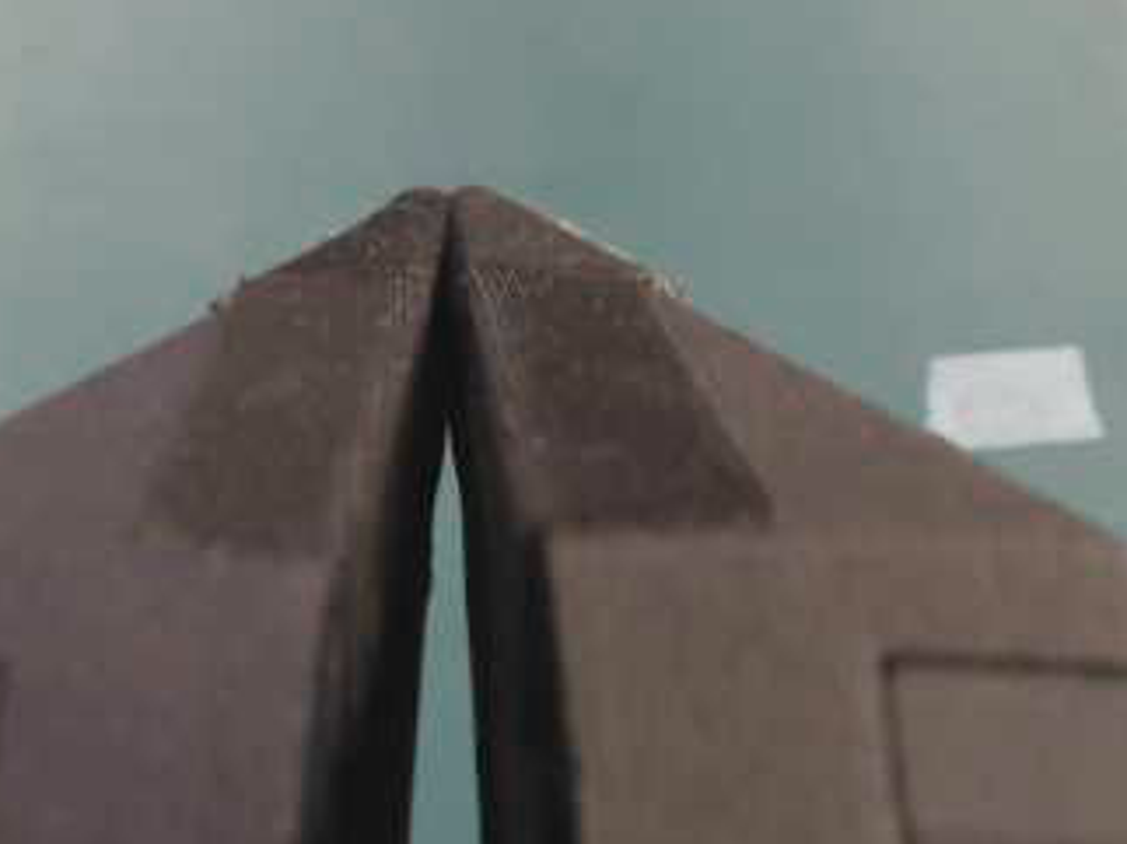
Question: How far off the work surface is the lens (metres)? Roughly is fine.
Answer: 0.26 meters.

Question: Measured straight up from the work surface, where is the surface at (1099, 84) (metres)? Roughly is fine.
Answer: 0.00 meters.

